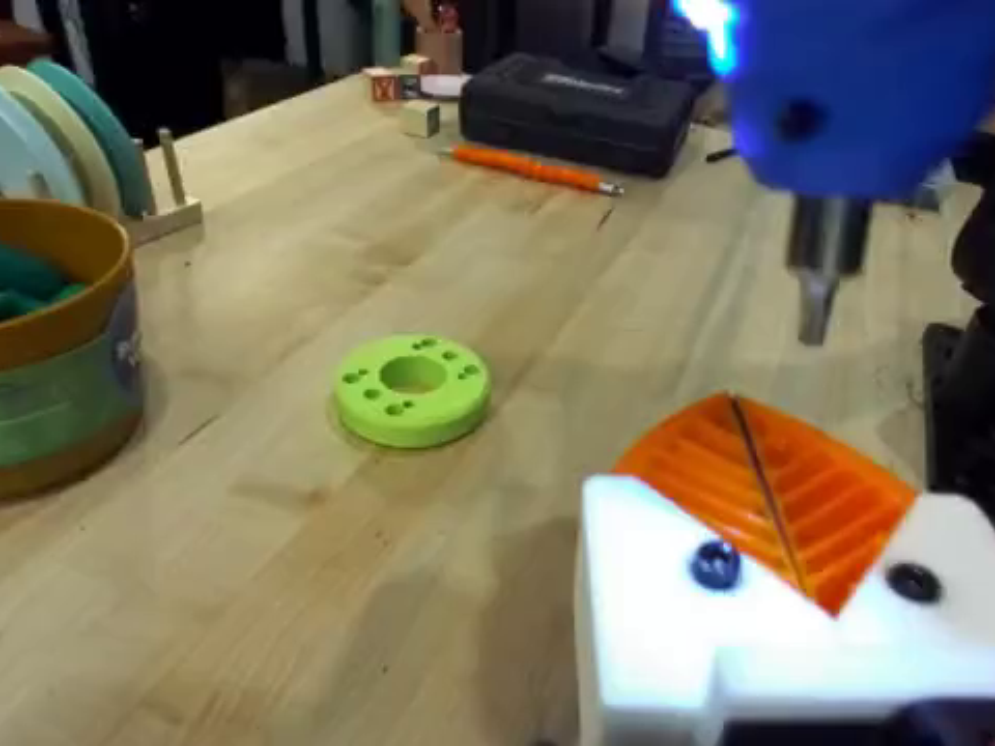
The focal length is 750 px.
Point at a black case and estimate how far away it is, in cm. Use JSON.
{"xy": [579, 112], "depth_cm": 75.9}
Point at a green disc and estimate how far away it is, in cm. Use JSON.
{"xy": [415, 390], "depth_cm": 44.7}
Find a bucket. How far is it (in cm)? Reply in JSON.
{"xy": [17, 353], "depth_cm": 31.0}
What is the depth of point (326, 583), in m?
0.335
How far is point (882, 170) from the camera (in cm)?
9.9
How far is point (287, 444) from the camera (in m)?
0.405
